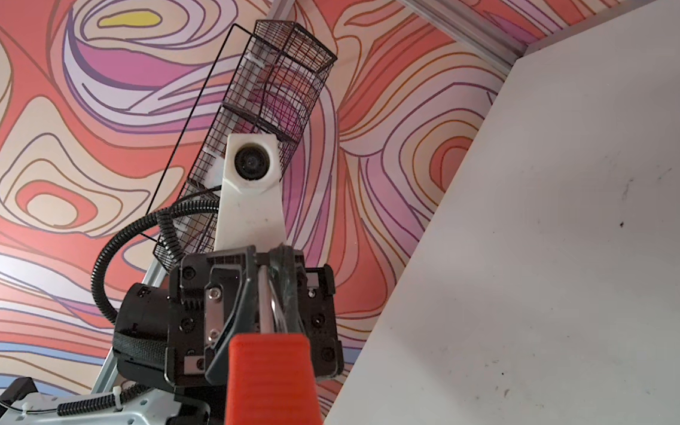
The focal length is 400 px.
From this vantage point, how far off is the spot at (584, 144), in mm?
about 485 mm
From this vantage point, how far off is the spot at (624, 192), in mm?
about 409 mm
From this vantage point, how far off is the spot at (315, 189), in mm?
about 720 mm
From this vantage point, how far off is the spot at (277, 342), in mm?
about 100 mm
